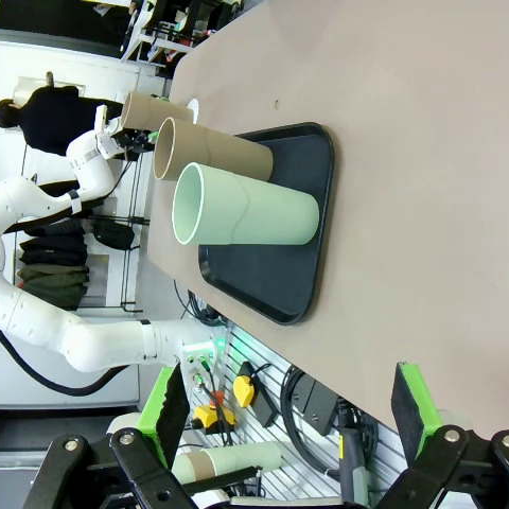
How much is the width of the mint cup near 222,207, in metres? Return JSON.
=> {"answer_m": 0.072}
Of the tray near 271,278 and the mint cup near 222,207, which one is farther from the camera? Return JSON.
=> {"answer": "tray"}
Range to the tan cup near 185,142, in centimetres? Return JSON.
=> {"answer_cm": 45.9}
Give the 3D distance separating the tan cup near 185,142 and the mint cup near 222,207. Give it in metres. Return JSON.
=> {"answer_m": 0.142}
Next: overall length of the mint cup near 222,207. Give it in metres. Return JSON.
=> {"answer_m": 0.170}
